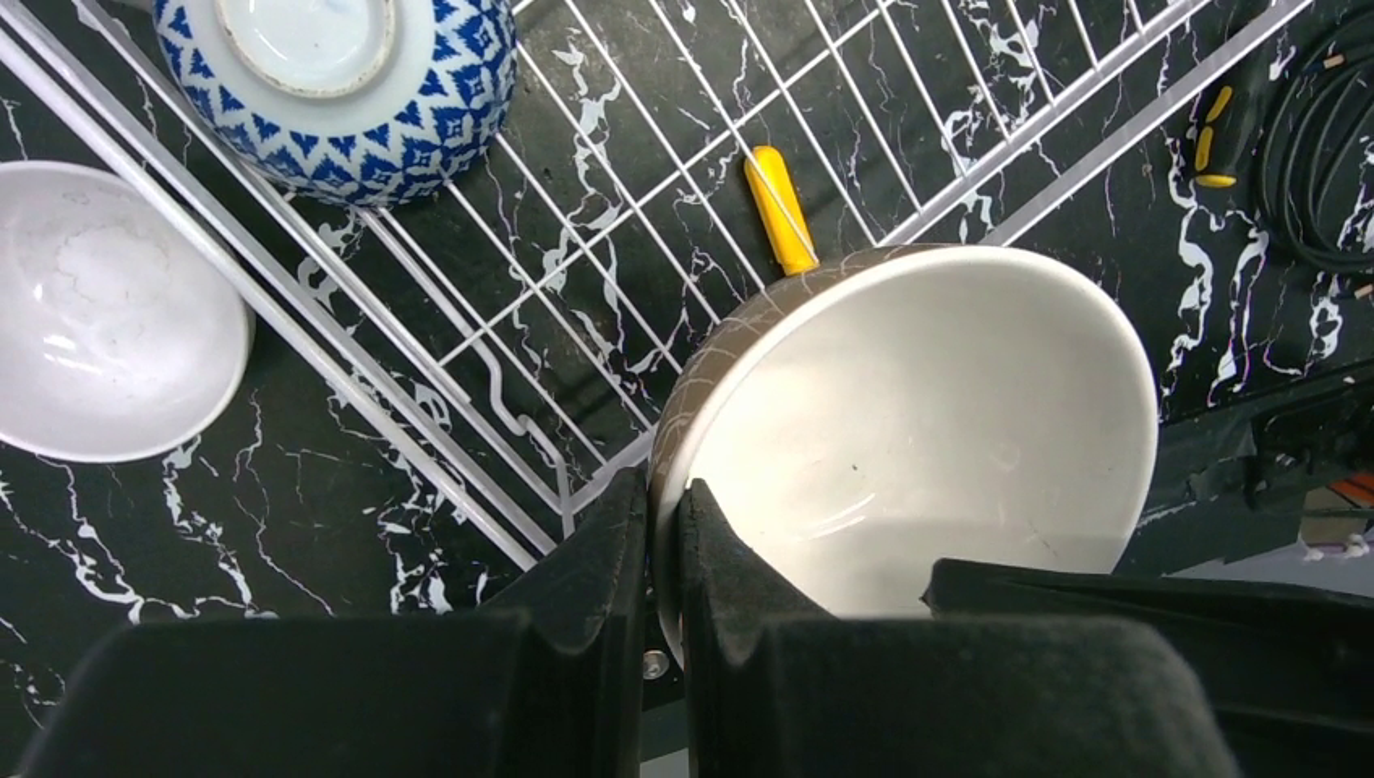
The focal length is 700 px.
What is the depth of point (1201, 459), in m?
0.47
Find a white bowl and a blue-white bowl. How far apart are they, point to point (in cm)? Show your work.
White bowl: pixel (96, 310), depth ≈ 28.3 cm
Blue-white bowl: pixel (324, 81), depth ≈ 20.3 cm
Gap across the image ≈ 14.6 cm
Depth gap = 28.3 - 20.3 = 8.0 cm
Total distance = √(gap across the image² + depth gap²) = √(14.6² + 8.0²) = 16.6 cm
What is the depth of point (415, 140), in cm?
22.8
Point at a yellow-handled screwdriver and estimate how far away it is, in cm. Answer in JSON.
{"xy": [780, 209], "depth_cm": 33.4}
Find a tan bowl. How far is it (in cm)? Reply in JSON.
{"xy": [924, 420], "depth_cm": 17.8}
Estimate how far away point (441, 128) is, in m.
0.23
